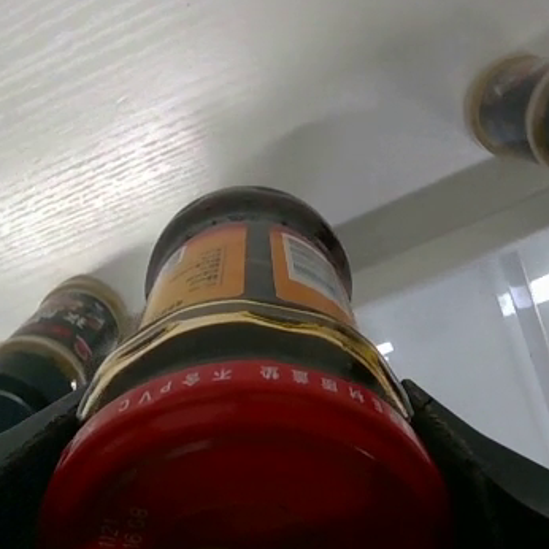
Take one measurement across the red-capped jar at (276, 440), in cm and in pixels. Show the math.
Real span ≈ 5.0 cm
Opposite edges: (72, 440), (419, 440)
Span in pixels = 419 - 72 = 347 px
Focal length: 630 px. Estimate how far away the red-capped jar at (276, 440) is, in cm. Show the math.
Distance = focal length * real span / span in pixels = 630 * 5.0 / 347 = 9.1 cm
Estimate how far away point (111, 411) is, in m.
0.09
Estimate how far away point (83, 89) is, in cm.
25.4
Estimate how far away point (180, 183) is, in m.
0.27
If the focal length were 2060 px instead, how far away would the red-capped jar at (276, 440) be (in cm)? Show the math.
Distance = focal length * real span / span in pixels = 2060 * 5.0 / 347 = 29.7 cm
